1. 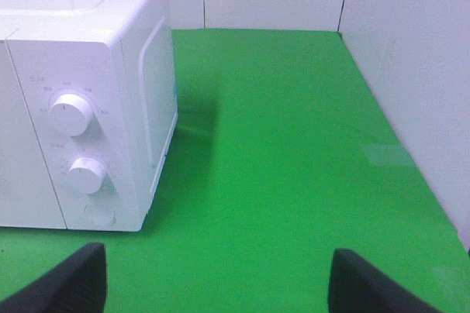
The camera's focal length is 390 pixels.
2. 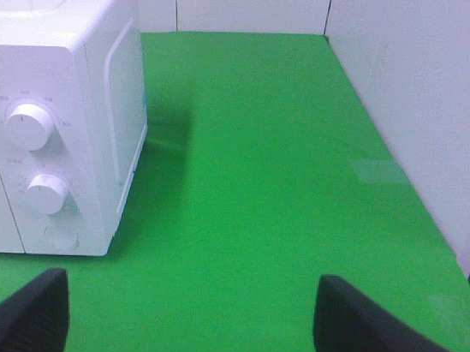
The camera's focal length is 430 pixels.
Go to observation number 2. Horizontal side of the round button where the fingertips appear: right
